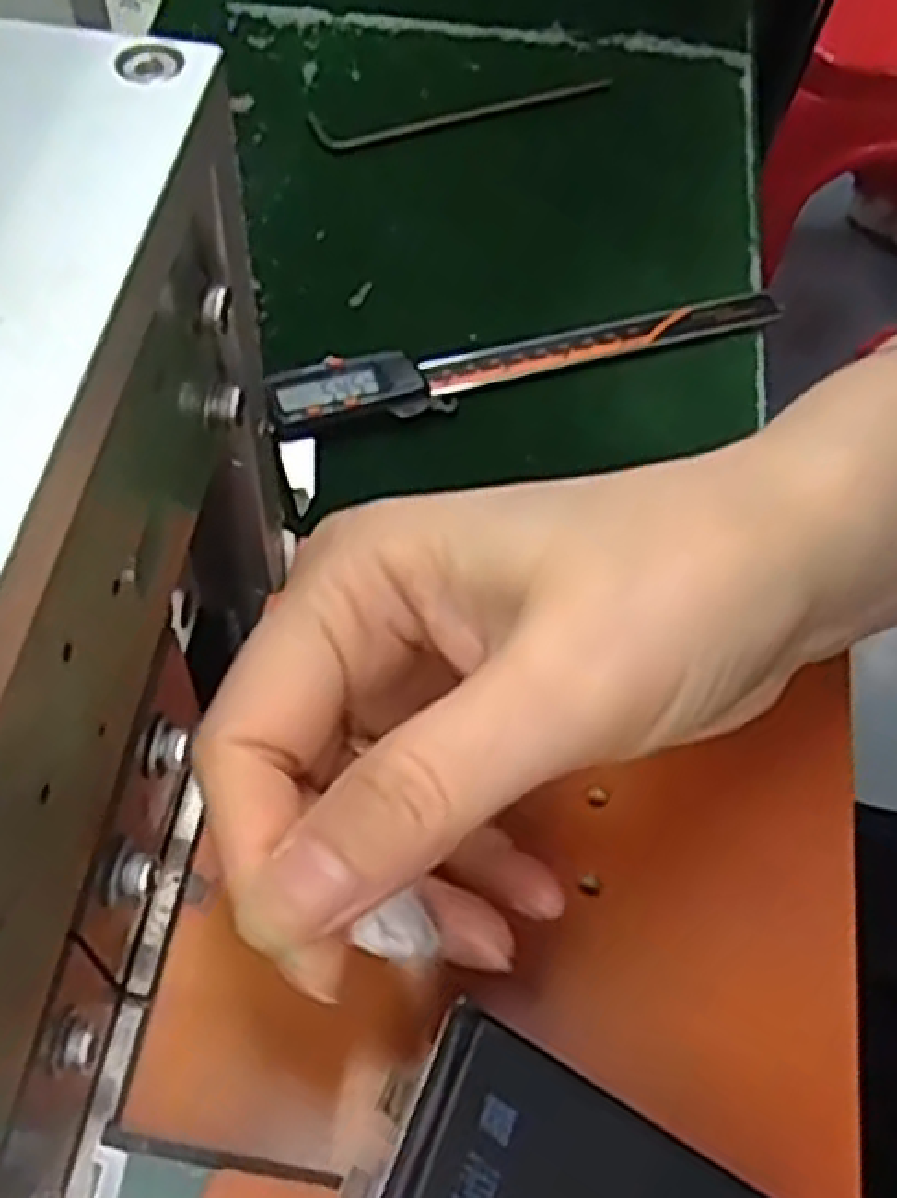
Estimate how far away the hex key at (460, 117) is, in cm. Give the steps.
Endpoints: (307, 124), (609, 88)
Actual size ≈ 14.5 cm
Size in pixels = √((609 - 307)² + (124 - 88)²) = 304 px
Focal length ≈ 1170 px
Depth = focal length · actual size / size in pixels = 1170 · 14.5 / 304 = 55.8 cm
